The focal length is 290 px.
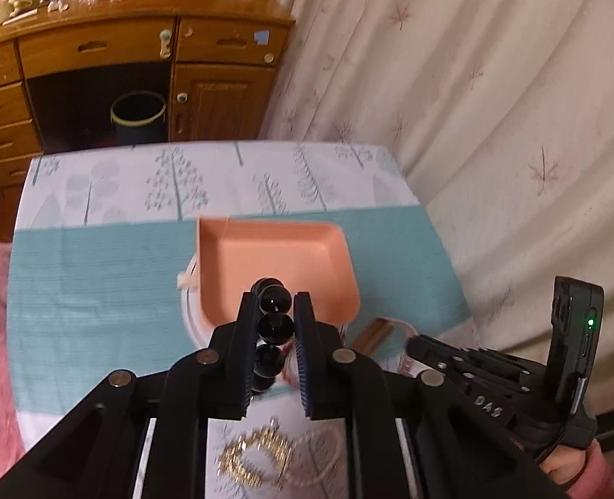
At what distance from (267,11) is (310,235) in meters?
0.790

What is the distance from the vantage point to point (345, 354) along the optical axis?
8.1 centimetres

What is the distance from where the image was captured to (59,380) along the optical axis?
0.203 meters

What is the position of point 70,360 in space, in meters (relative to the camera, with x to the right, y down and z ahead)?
(-0.249, 0.131, 0.220)

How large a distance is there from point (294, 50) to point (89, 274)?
0.856 metres

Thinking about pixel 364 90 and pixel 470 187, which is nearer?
pixel 470 187

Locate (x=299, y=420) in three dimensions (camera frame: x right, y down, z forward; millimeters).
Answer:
(-4, 196, 291)

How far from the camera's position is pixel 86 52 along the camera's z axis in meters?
0.496

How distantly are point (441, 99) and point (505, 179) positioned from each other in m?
0.202

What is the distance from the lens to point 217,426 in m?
0.256

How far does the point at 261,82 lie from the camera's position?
2.864ft

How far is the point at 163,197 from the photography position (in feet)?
1.159

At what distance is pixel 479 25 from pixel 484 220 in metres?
0.353

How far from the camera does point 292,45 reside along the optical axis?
29.94 inches

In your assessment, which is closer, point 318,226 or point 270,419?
point 270,419

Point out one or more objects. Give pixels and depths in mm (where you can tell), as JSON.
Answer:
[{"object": "wooden dresser", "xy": [119, 46], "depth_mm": 542}, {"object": "pink tray", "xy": [273, 255], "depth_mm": 374}, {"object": "black bead bracelet", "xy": [270, 326]}, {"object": "tree-print tablecloth", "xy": [95, 293], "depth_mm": 265}, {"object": "pearl strand", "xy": [323, 467]}]

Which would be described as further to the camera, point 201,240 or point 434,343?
point 201,240

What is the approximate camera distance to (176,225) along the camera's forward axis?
0.344 m
